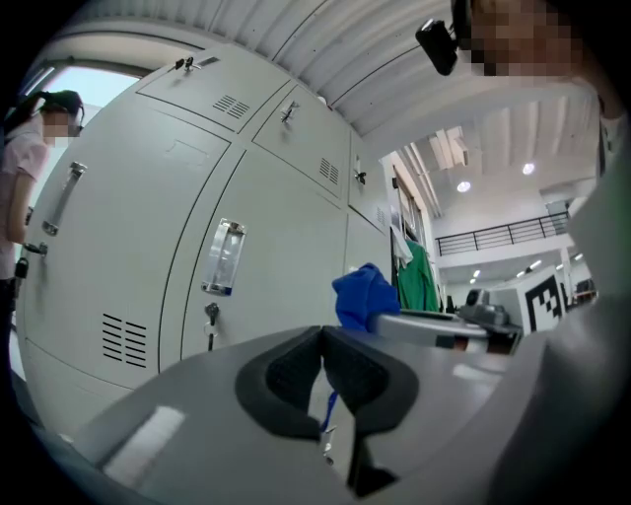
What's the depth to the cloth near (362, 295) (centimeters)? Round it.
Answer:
~12 centimetres
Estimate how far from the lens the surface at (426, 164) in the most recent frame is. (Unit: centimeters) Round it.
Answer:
~352 centimetres
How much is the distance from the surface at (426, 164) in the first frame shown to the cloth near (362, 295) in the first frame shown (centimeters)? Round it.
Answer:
~544 centimetres
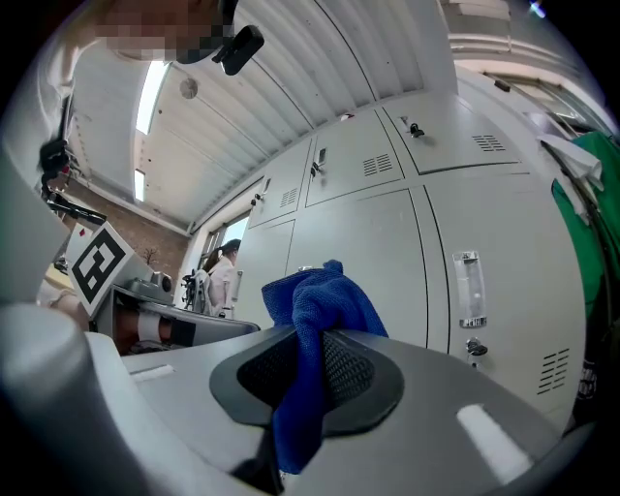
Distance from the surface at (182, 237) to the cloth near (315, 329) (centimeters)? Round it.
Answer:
~476 centimetres
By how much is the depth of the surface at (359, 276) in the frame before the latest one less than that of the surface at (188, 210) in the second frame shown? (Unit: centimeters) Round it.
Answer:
262 centimetres
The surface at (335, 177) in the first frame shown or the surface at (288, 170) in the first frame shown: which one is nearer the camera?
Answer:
the surface at (288, 170) in the first frame shown
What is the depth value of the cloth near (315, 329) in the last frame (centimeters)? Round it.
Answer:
~9 centimetres
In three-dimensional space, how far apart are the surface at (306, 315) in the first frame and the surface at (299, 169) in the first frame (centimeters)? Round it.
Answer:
~31 centimetres
